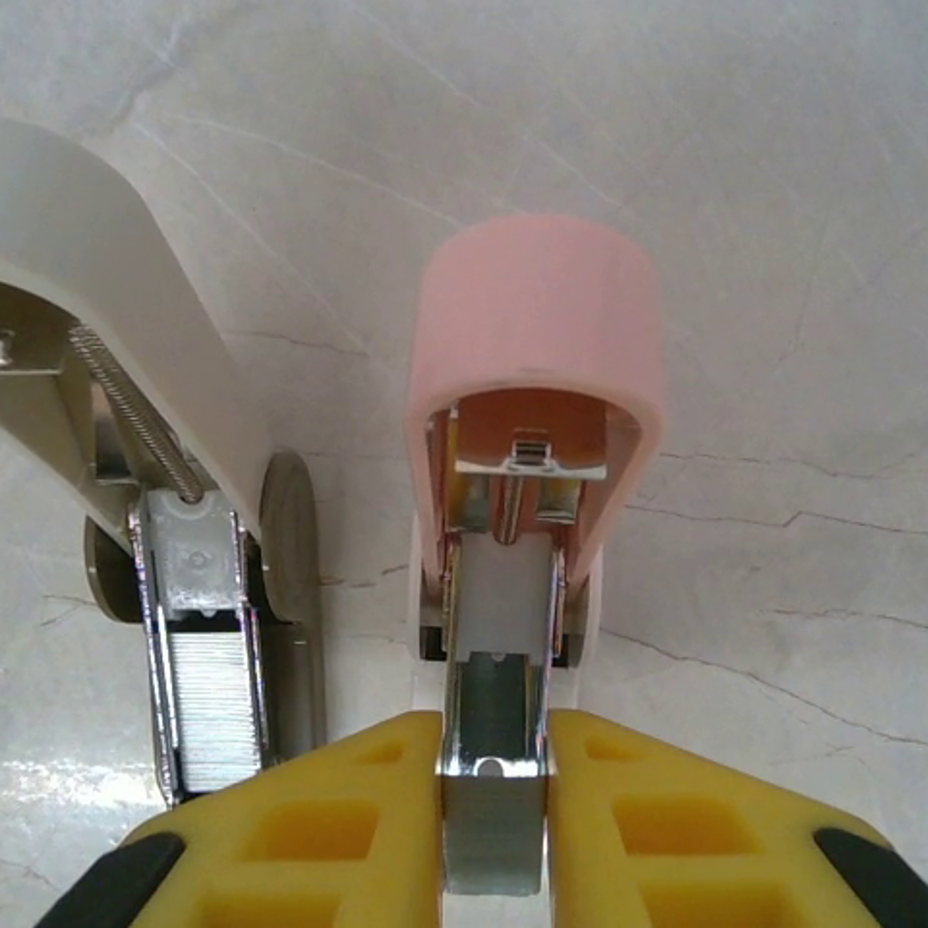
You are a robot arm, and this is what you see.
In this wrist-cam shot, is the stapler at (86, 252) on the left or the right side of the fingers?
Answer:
Left
